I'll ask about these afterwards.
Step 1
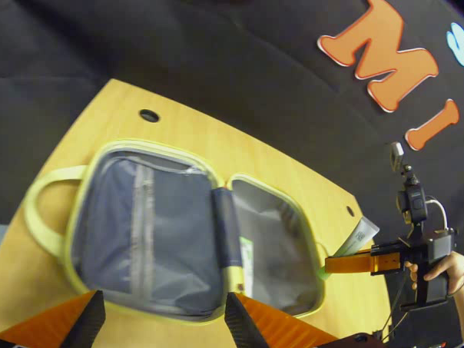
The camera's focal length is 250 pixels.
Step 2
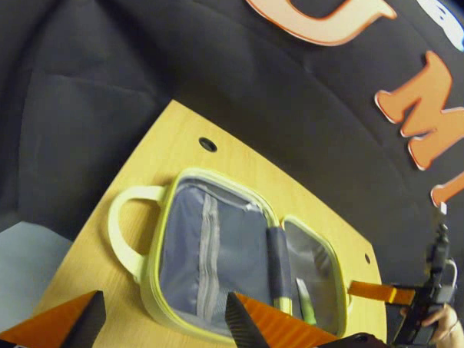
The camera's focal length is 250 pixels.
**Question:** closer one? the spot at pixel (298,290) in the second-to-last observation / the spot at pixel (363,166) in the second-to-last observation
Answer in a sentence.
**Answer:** It's the spot at pixel (298,290) in the second-to-last observation.

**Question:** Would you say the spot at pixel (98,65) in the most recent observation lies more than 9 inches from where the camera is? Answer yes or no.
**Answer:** Yes

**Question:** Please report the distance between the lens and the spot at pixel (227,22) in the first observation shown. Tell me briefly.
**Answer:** About 18.8 inches from the camera.

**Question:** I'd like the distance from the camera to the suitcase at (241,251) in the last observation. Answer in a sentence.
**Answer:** Its depth is about 15.0 inches.

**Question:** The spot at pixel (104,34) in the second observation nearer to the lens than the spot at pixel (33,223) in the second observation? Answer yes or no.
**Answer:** Yes

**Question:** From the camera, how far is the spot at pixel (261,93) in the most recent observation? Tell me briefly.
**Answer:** Estimated at 24.9 inches.

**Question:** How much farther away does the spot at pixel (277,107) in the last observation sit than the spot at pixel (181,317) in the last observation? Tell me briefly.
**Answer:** Something like 16.8 inches.

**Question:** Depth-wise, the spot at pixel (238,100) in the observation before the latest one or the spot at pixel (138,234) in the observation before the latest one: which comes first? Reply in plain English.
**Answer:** Should be the spot at pixel (138,234) in the observation before the latest one.

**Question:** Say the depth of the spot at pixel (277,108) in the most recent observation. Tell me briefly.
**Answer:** Depth: 26.1 inches.

